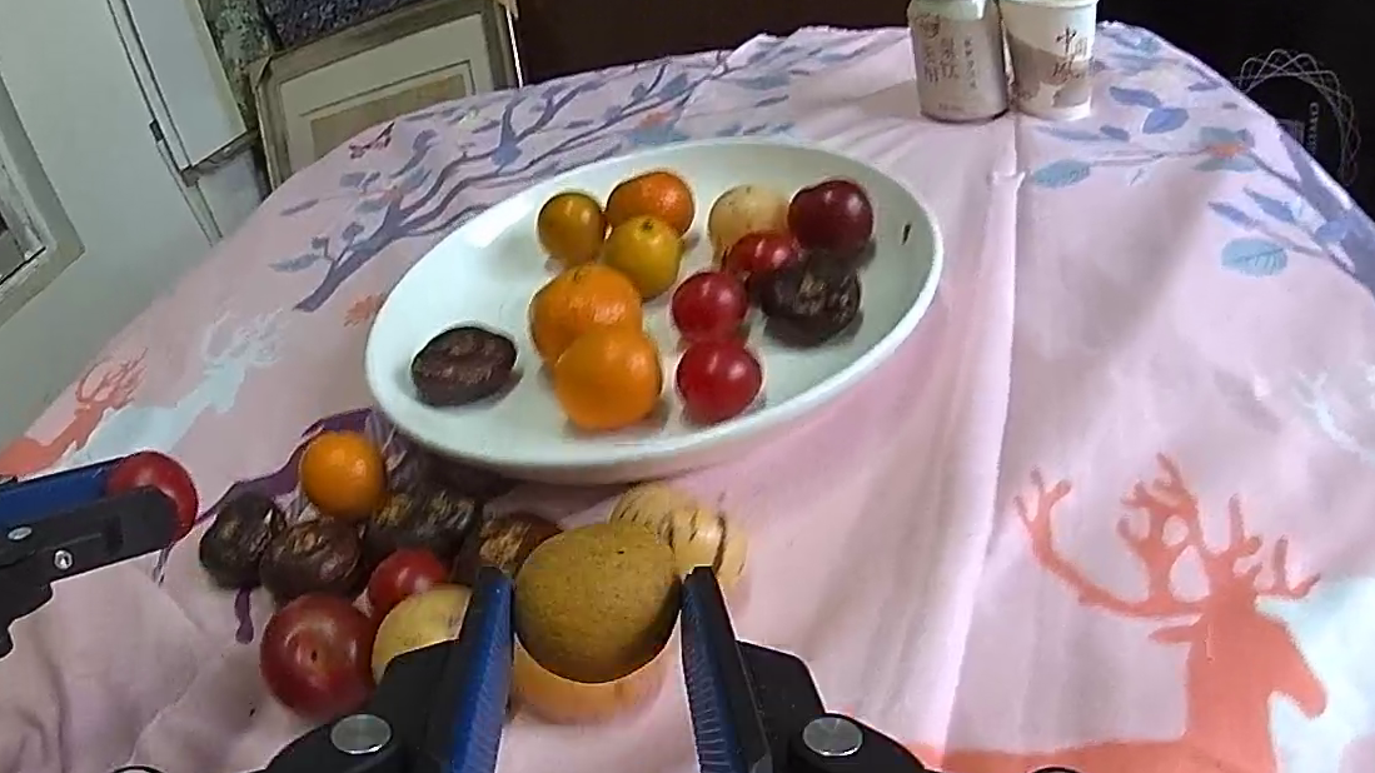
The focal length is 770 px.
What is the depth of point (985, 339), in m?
0.277
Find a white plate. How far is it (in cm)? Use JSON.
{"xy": [486, 269], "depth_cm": 40.8}
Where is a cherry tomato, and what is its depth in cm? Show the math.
Pixel: (716, 375)
Opposite edges: (680, 392), (760, 365)
Apparent size = √((760 - 680)² + (392 - 365)²) = 84 px
Physical size ≈ 3.0 cm
Depth = focal length × physical size / apparent size = 770 × 3.0 / 84 = 27.5 cm
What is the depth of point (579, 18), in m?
1.254
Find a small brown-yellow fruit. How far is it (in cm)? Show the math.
Pixel: (597, 591)
Opposite edges: (596, 525), (596, 683)
Apparent size = 683 - 525 = 158 px
Physical size ≈ 2.6 cm
Depth = focal length × physical size / apparent size = 770 × 2.6 / 158 = 12.7 cm
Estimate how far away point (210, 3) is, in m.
1.396
